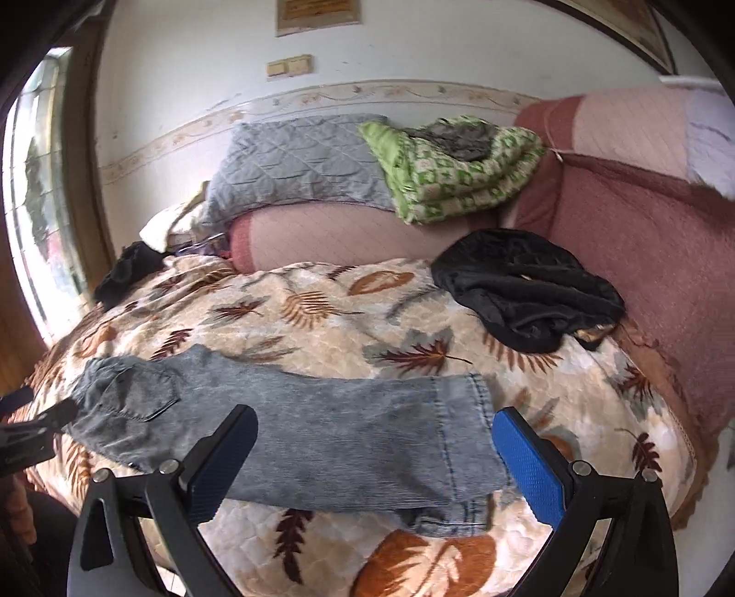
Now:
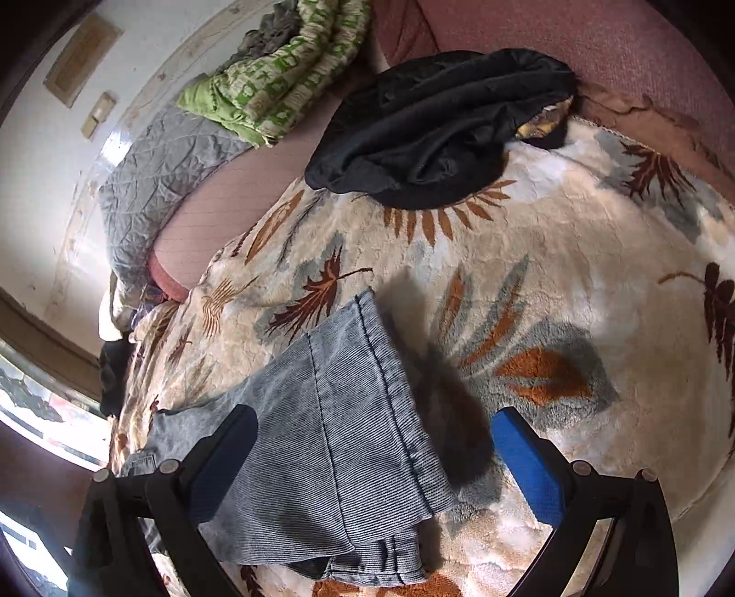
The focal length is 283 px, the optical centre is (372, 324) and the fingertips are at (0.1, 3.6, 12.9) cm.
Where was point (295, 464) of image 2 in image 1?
[412, 447]
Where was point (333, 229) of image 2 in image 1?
[447, 324]
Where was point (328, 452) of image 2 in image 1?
[443, 446]
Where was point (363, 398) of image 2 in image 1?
[471, 425]
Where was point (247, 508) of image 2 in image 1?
[360, 464]
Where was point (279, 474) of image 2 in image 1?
[400, 449]
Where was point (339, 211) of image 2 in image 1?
[454, 315]
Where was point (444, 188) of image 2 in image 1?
[527, 342]
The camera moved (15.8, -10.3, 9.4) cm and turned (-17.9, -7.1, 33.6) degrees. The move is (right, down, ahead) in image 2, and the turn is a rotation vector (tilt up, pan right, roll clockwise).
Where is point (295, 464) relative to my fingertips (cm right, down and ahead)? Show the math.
In image 1: (412, 447)
Lens distortion: too large to triangulate
Depth ≈ 16.7 cm
Right of the camera ≈ -5.2 cm
Down from the camera ≈ 9.4 cm
From the fingertips = (right, down, depth) − fingertips = (-5.2, 9.4, 16.7) − (0.1, 3.6, 12.9) = (-5.3, 5.8, 3.8) cm
Between the fingers? no
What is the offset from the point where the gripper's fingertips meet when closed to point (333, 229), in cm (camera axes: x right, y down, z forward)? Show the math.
In image 1: (447, 324)
Lens distortion: small
Corrected for the turn = (447, 324) rotated by (17.9, 7.1, -33.6) degrees = (450, 177)
Shift in x = 450 − 333 = 117 px
Pixels from centre = 450 − 372 = 78 px
Depth = (focal length × move right − pixels from centre × move ahead) / shift = (283 × 15.8 − 78 × 9.4) / 117 = (4471.4 − 733.2) / 117 = 3738.2 / 117 = 32.0 cm
Right of the camera ≈ -4.6 cm
Down from the camera ≈ -11.2 cm
From the fingertips = (right, down, depth) − fingertips = (-4.6, -11.2, 32.0) − (0.1, 3.6, 12.9) = (-4.7, -14.8, 19.1) cm
Between the fingers? no
